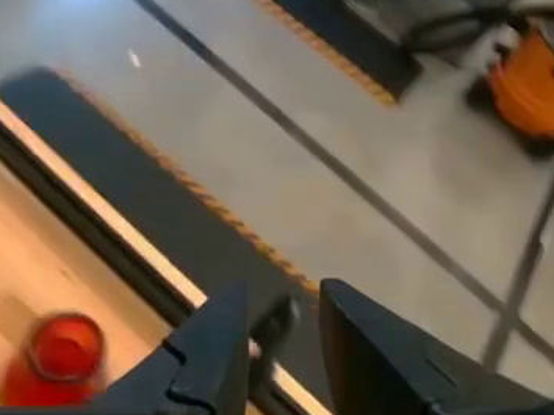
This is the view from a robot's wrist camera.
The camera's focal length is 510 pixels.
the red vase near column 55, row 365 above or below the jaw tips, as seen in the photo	below
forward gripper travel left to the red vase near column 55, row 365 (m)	0.136
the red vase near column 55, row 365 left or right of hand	left
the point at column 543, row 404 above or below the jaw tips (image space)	below
